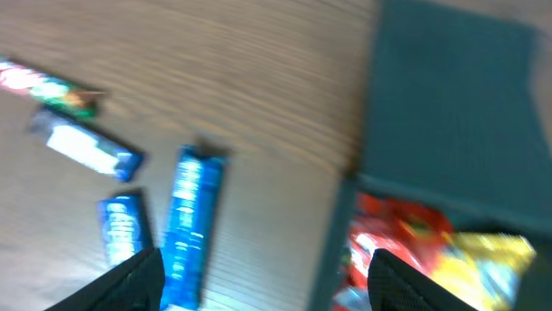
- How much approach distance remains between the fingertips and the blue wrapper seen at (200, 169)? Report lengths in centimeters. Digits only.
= 19.6
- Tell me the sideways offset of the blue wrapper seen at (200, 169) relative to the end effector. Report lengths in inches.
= 2.6 left
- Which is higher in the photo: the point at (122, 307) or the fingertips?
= the fingertips
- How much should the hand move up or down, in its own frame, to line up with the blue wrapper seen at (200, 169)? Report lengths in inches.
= 2.8 down
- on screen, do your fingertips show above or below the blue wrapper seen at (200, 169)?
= below
